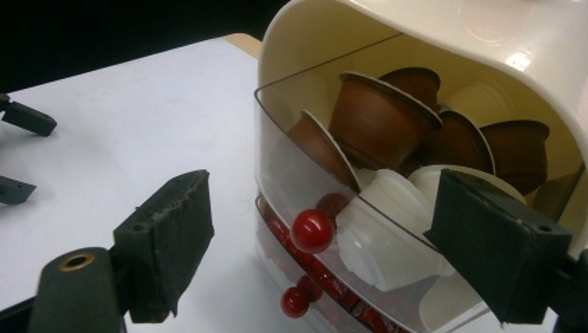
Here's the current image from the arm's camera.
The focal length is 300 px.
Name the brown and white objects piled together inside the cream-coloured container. Small plastic cups
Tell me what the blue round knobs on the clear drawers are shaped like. They're red, not blue, and ball-shaped.
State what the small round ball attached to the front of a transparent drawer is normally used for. It is a handle for pulling the drawer open and pushing it shut.
What's the minimum gripper opening that fits around the red knob at x=312, y=231? Answer in a sentence. That'd be about 1.6 cm.
